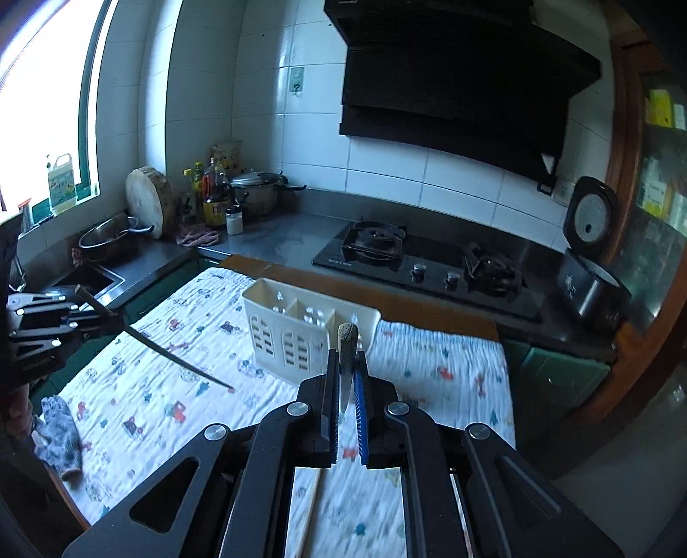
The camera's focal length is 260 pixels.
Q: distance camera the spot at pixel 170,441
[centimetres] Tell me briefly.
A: The camera is separated from the spot at pixel 170,441 by 27.8 cm.
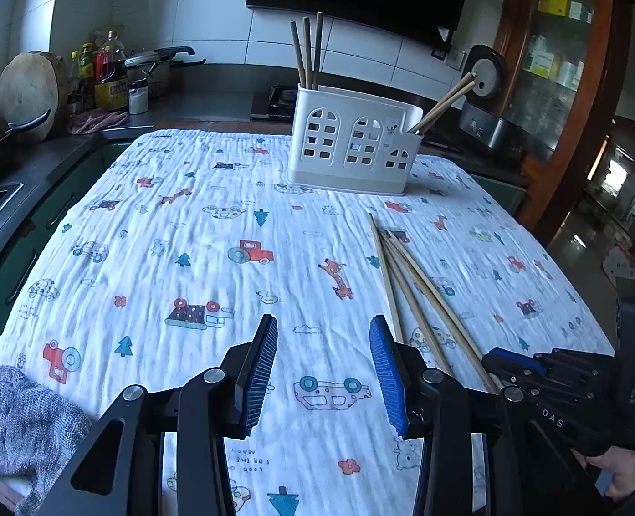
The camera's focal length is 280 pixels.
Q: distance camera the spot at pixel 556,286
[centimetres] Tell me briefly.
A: The camera is separated from the spot at pixel 556,286 by 33.4 cm.
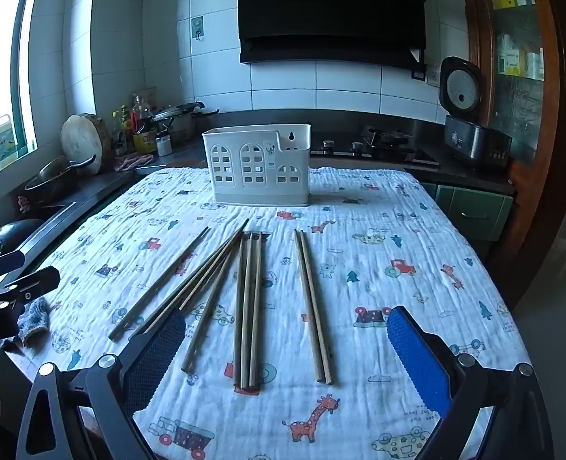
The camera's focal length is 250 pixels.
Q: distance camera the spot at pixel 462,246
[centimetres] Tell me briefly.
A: The camera is separated from the spot at pixel 462,246 by 33.2 cm.
